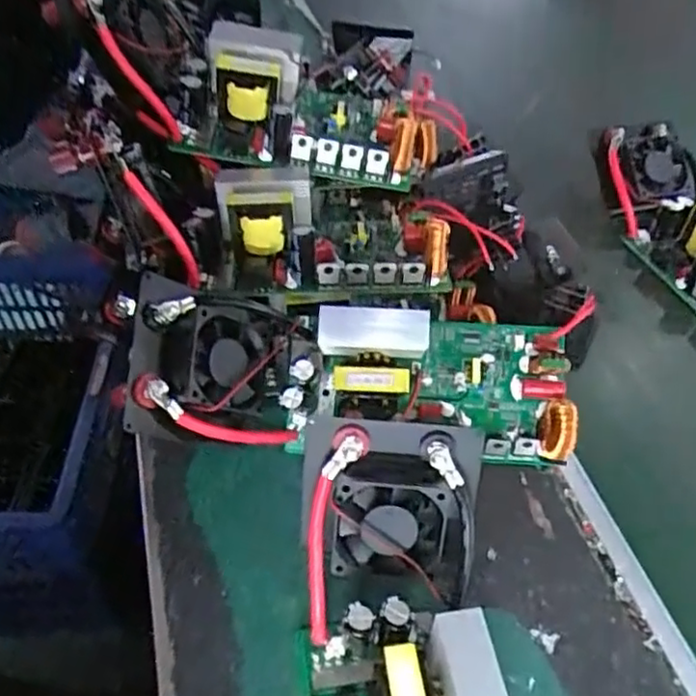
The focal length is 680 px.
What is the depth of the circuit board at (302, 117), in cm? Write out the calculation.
Endpoints: (183, 125), (434, 158)
Physical size: about 20.4 cm
Size in pixels = sqrt((434 - 183)^2 + (158 - 125)^2) = 253 px
Depth = focal length * physical size / size in pixels = 680 * 20.4 / 253 = 54.8 cm
